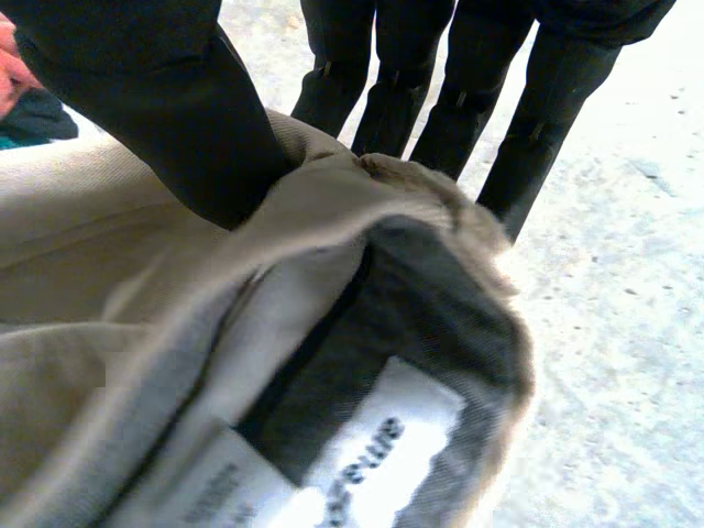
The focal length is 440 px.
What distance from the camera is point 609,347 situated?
0.550m

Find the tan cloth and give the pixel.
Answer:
(110,253)

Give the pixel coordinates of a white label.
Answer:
(341,462)

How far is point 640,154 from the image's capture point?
0.546m

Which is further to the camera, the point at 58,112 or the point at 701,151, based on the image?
the point at 58,112

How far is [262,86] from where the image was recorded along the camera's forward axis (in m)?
0.740

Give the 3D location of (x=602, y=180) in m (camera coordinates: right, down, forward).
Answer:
(0.330, -0.104, 0.560)

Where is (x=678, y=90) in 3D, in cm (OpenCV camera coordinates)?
(41.1, -21.2, 53.5)

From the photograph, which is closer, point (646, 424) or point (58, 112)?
point (646, 424)

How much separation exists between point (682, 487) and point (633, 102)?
1.573 feet

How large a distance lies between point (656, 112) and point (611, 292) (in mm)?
233

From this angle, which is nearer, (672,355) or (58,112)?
(672,355)

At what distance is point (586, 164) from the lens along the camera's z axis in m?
0.566

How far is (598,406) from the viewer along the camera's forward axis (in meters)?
0.552

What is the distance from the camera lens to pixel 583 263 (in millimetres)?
564

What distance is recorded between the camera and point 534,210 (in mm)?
589

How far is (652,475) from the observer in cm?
53.0

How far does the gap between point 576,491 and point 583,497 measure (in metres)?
0.010

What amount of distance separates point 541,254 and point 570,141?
0.509ft
